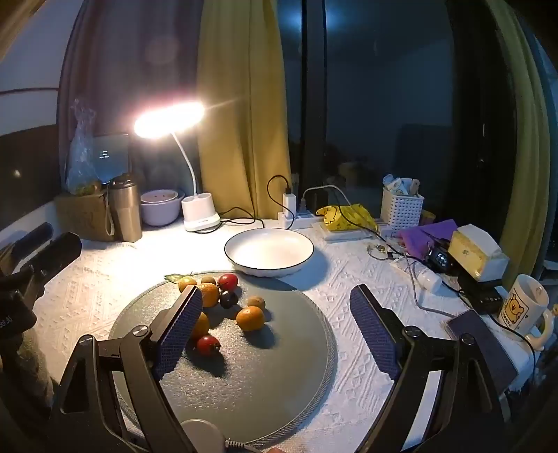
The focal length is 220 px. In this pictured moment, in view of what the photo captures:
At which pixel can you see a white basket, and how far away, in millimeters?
(400, 206), 478 millimeters

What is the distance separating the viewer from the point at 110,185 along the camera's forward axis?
1.285 feet

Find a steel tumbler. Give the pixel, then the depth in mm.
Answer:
(126, 208), 421 mm

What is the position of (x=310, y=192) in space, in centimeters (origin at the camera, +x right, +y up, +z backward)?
(9.2, 9.8, -58.1)

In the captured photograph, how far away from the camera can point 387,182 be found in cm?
51.5

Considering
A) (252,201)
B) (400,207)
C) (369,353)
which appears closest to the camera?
(369,353)

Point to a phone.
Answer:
(480,343)

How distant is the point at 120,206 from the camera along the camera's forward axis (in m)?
0.41

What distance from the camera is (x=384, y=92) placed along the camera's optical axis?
0.55 meters

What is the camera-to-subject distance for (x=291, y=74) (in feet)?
1.67

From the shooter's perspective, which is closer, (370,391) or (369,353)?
(370,391)

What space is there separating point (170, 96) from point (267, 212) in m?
0.46

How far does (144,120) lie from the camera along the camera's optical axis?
35.1cm

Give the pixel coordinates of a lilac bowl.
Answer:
(160, 206)

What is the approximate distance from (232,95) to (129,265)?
456 millimetres

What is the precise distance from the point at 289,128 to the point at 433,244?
494 millimetres

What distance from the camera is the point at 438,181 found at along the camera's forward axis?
722mm

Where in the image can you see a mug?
(525, 308)

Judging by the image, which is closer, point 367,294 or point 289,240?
point 367,294

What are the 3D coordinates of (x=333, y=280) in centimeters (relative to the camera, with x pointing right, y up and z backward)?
(10.1, -9.4, -36.5)

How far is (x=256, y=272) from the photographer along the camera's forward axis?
0.35m

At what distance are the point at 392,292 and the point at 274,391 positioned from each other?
25.3 cm

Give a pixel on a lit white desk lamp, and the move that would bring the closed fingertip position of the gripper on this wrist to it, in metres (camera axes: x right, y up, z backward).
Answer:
(200, 212), offset (-0.213, 0.079, -0.446)
